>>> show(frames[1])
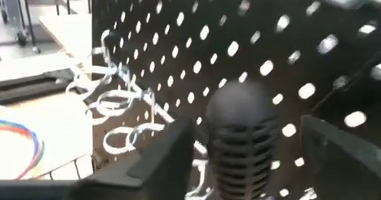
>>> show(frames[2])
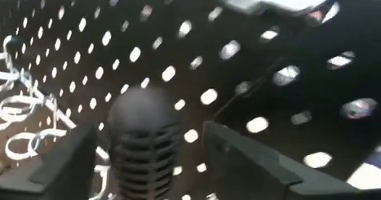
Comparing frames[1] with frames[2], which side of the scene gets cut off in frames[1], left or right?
right

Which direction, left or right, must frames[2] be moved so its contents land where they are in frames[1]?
right

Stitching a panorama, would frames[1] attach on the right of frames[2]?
no

